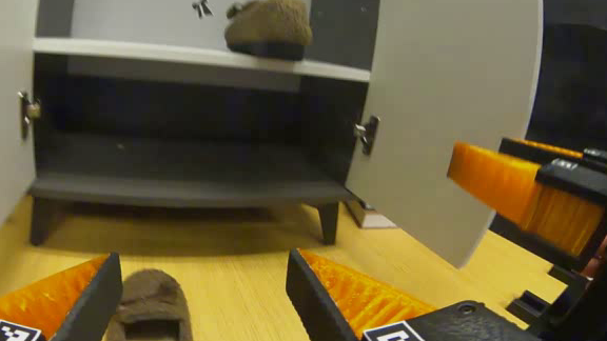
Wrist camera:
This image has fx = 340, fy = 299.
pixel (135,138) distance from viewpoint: 48 centimetres
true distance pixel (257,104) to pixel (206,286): 37 centimetres
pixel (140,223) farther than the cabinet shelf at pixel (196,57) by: 12 centimetres
